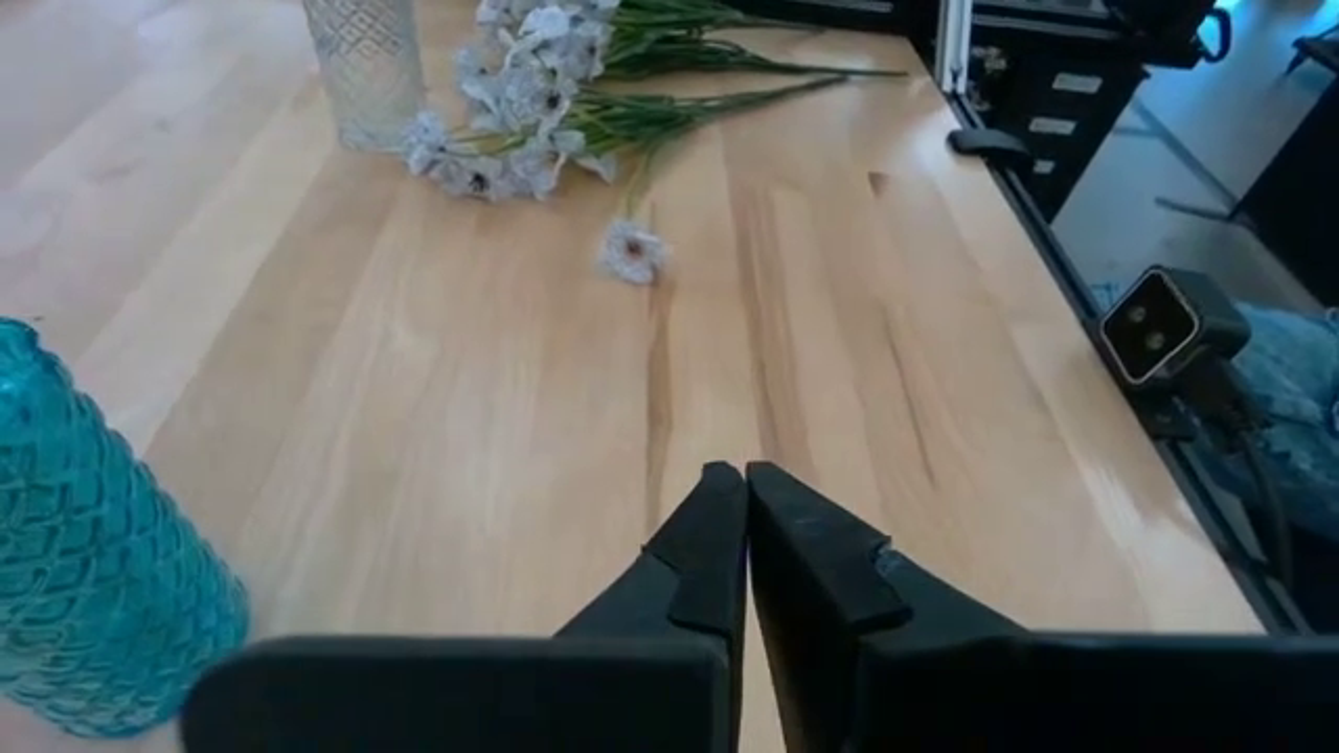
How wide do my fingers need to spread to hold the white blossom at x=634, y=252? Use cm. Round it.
~3 centimeters.
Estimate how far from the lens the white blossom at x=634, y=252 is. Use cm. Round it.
~36 centimeters.
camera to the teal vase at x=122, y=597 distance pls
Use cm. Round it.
~16 centimeters.
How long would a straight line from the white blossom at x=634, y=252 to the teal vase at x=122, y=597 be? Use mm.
~256 millimeters.
